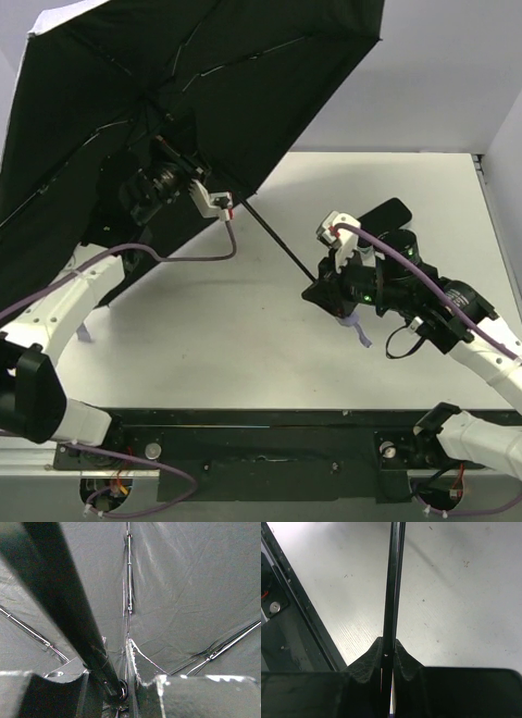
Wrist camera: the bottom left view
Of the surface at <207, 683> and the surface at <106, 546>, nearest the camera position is the surface at <207, 683>.
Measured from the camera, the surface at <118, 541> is 0.38 m away.
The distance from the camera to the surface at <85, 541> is 0.37 m.
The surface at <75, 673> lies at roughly 0.07 m from the camera.
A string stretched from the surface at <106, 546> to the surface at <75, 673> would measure 0.35 m.
